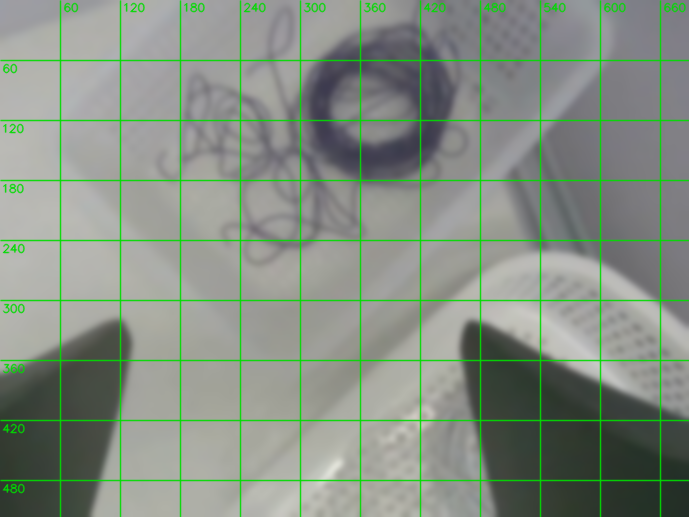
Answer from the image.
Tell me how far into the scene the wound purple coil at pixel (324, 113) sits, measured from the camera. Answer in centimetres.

50.8

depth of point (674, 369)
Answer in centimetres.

40.6

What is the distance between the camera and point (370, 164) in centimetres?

50.0

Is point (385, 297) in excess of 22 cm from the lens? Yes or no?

Yes

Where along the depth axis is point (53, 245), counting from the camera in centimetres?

49.8

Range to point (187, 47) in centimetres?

46.3

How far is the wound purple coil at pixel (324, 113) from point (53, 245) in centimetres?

26.6

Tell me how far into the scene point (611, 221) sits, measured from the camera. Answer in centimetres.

49.5

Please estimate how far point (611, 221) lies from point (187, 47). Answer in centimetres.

37.2

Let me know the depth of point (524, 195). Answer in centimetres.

51.9

